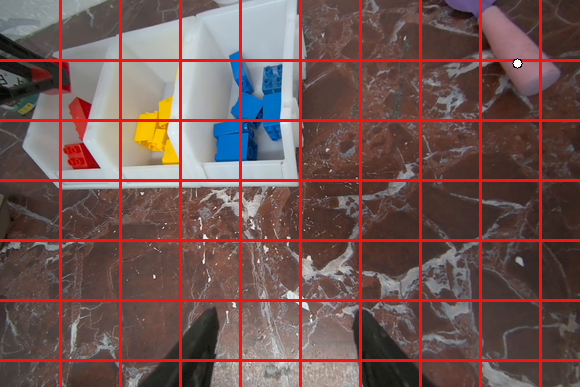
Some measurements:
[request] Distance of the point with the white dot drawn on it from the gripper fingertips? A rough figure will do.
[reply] 30 centimetres
